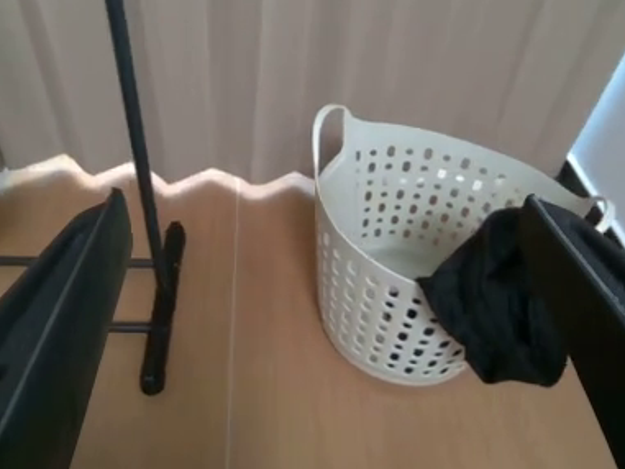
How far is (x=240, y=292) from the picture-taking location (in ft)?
3.595

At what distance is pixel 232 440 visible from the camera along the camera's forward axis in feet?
2.892

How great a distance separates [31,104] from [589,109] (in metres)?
1.257

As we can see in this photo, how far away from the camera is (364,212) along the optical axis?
108.8cm

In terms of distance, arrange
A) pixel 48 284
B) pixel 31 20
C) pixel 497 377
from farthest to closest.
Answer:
pixel 31 20, pixel 497 377, pixel 48 284

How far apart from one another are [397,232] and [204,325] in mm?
443

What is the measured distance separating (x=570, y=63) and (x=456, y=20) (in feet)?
0.948

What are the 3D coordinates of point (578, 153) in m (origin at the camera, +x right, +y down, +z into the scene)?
(0.644, -0.198, 1.331)

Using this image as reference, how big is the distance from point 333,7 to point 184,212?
0.557 m

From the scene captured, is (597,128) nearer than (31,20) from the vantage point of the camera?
No

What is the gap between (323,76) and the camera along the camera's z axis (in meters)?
1.145

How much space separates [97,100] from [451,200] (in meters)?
0.779

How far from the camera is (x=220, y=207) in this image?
49.88 inches

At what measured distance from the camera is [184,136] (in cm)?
122.3

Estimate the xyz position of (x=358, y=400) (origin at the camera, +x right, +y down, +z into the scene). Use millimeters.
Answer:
(80, 297, 956)

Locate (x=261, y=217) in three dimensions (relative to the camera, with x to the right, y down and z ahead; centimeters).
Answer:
(-12.1, -4.1, 125.7)

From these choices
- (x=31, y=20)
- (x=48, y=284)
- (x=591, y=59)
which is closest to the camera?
(x=48, y=284)

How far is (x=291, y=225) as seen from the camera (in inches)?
49.14

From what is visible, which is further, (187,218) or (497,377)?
(187,218)

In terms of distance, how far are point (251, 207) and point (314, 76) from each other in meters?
0.338

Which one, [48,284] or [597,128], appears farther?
[597,128]

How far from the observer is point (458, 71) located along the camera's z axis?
3.820ft

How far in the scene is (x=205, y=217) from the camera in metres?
1.239
